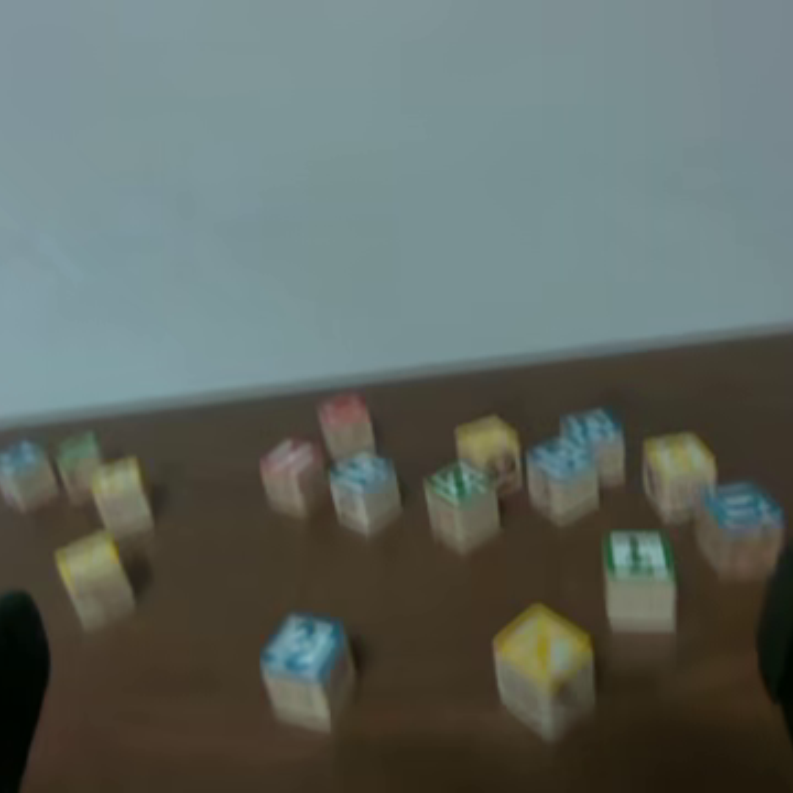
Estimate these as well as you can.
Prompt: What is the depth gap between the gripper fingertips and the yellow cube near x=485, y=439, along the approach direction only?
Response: 32.2cm

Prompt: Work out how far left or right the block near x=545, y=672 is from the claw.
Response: 6.0cm to the right

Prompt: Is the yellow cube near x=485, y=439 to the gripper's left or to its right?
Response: Right

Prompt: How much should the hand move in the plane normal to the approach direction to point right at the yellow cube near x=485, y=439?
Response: 5.5cm to the right, then 14.0cm down

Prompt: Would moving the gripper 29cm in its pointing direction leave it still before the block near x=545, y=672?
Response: No

